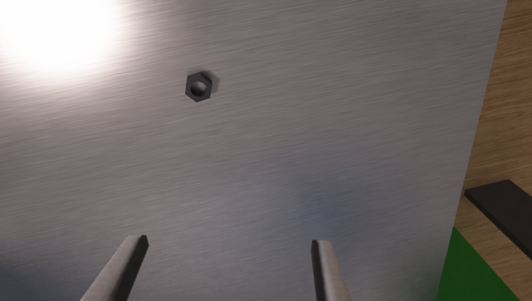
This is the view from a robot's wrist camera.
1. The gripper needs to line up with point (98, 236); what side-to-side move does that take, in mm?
Left: 208 millimetres
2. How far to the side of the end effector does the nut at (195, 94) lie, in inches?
Left: 2.5 inches
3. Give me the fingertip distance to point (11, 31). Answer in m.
~0.299 metres
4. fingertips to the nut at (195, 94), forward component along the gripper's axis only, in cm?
~22.4 centimetres
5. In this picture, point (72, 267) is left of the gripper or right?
Left
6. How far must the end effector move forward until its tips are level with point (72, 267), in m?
~0.194 metres
